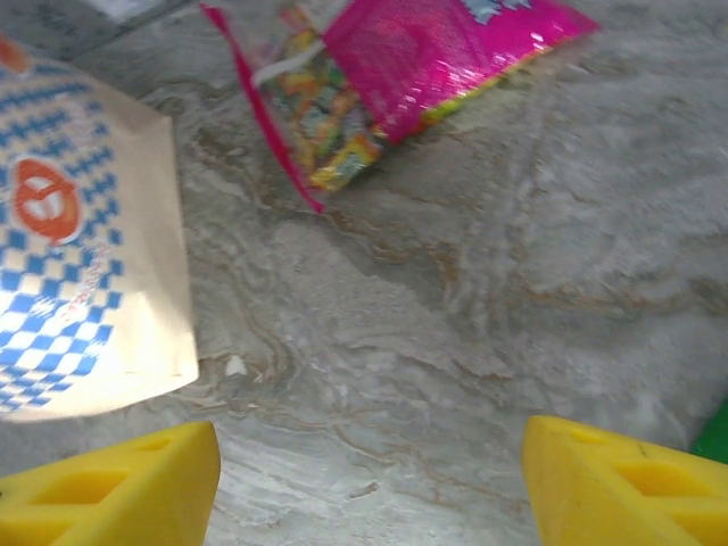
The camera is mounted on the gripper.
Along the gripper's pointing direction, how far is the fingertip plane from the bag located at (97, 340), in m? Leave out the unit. 0.183
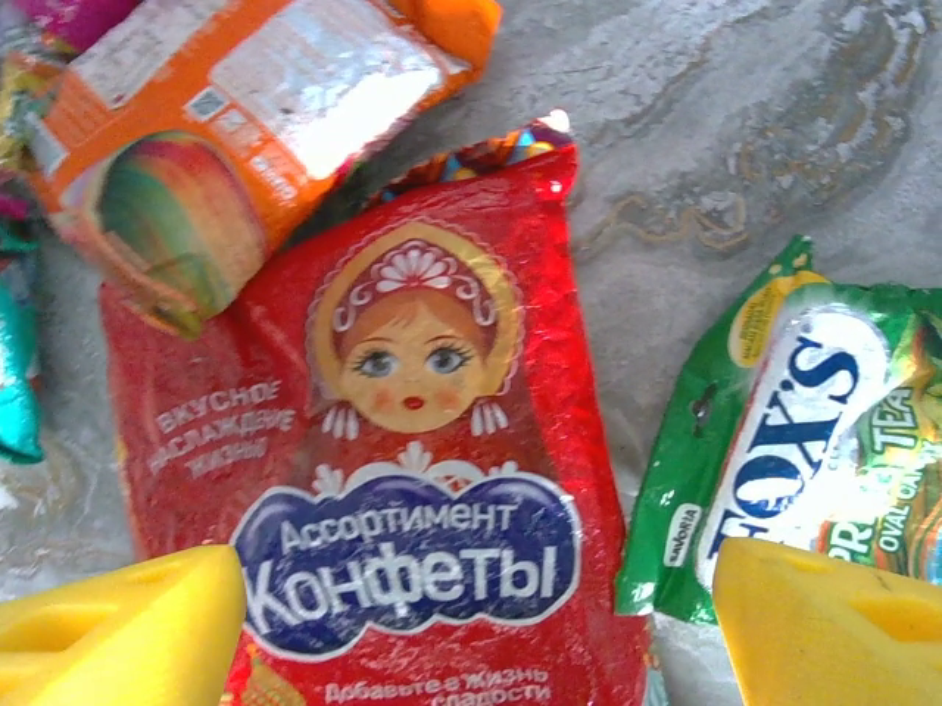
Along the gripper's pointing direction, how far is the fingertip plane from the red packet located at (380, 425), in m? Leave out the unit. 0.086
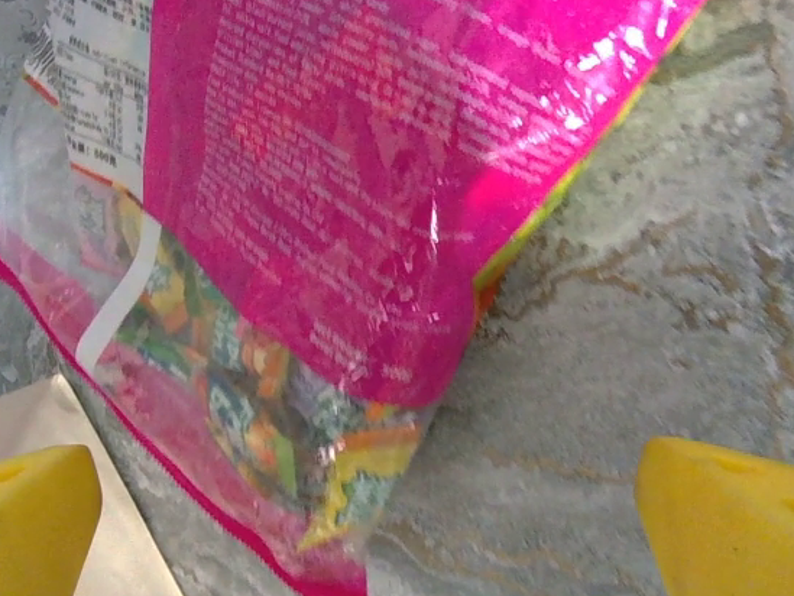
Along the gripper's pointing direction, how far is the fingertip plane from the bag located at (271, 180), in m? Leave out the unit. 0.062
